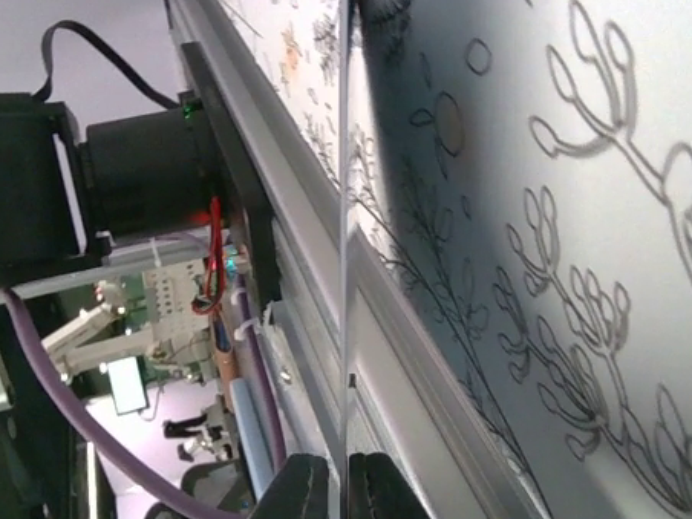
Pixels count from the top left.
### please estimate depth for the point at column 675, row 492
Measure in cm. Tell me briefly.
6.4 cm.

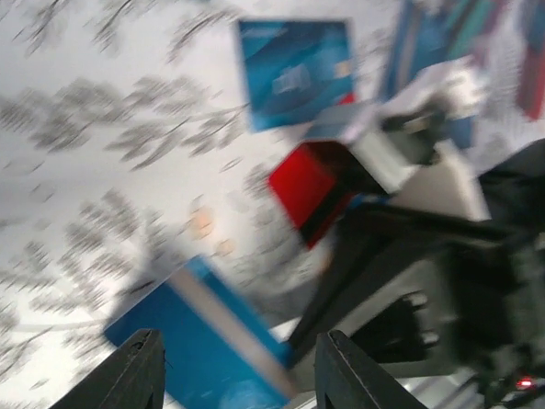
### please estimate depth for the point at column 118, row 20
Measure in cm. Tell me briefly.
15.1 cm.

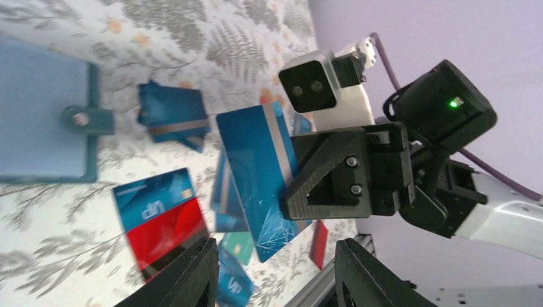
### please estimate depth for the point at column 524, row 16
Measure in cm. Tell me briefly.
56.3 cm.

